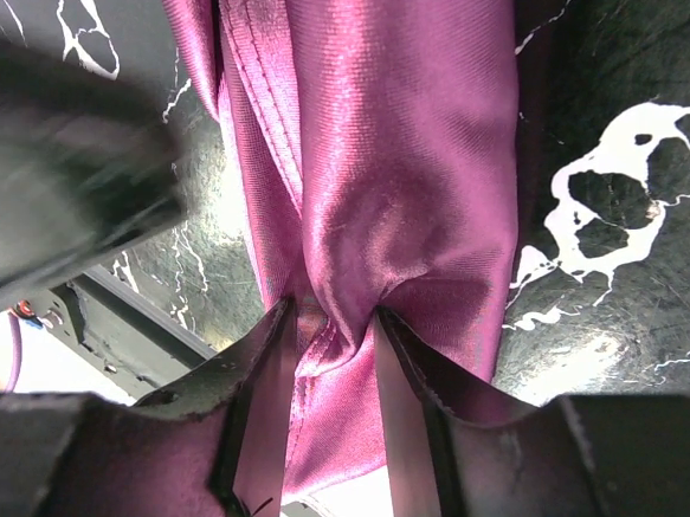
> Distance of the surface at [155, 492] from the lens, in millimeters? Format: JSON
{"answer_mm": 48}
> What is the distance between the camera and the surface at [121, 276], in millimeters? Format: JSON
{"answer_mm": 248}
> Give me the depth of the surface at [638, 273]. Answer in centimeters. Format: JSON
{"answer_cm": 10.4}
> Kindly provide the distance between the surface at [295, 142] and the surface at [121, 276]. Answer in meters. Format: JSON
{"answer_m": 0.174}
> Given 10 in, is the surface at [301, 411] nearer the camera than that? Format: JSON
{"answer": true}
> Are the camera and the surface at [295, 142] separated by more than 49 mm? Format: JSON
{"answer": true}
